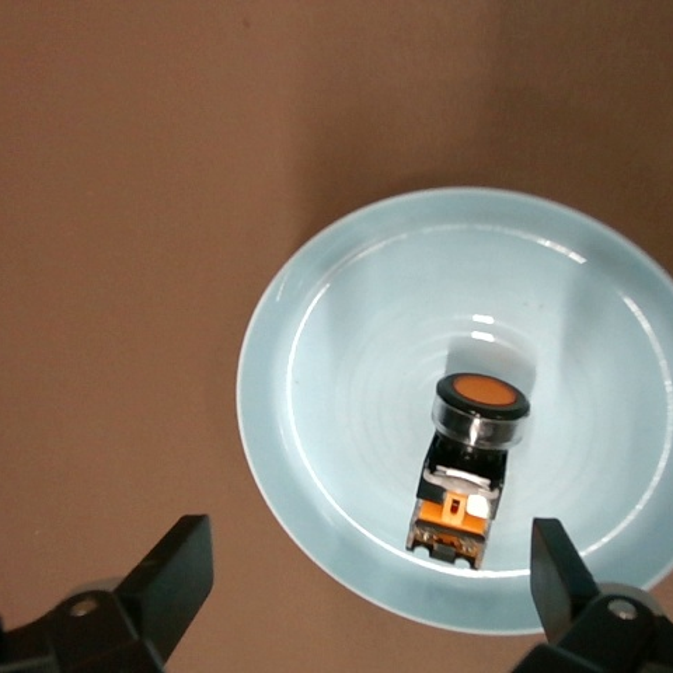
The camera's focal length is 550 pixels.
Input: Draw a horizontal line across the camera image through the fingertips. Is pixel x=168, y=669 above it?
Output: no
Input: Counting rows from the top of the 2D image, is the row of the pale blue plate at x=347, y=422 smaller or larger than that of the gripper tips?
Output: smaller
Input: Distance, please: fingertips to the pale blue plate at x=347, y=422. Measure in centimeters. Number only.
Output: 7.1
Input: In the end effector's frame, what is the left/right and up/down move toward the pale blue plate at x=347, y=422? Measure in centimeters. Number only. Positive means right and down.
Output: (-1.4, -2.3)
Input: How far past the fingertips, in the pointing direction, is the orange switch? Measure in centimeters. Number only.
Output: 2.7
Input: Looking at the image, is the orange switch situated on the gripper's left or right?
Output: right
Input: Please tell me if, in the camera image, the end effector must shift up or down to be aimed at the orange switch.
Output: up
